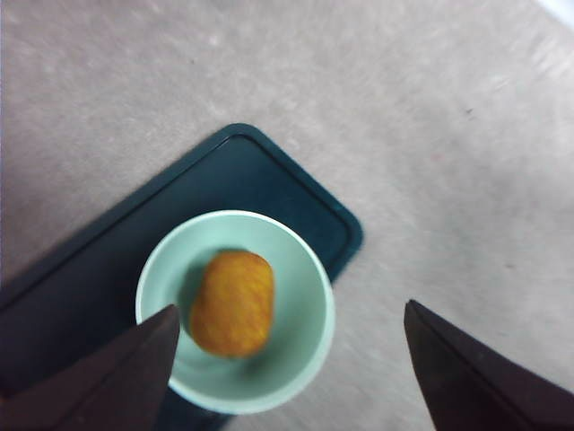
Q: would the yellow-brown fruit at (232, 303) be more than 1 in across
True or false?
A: true
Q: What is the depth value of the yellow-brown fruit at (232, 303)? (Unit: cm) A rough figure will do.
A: 26 cm
